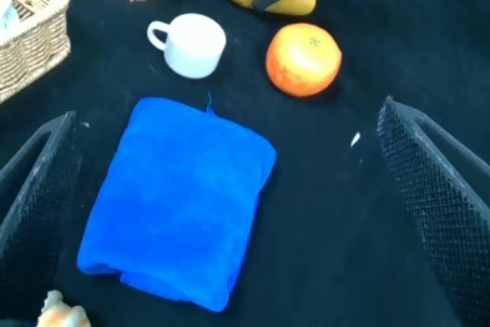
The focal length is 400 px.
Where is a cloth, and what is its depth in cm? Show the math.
Pixel: (178, 204)
Endpoints: (107, 171), (254, 220)
Span in pixels = √((254 - 107)² + (220 - 171)²) = 155 px
Physical span ≈ 11.8 cm
Depth = focal length × physical span / span in pixels = 400 × 11.8 / 155 = 30.5 cm
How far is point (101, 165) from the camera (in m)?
0.331
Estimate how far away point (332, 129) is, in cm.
40.9
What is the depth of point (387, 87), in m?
0.462
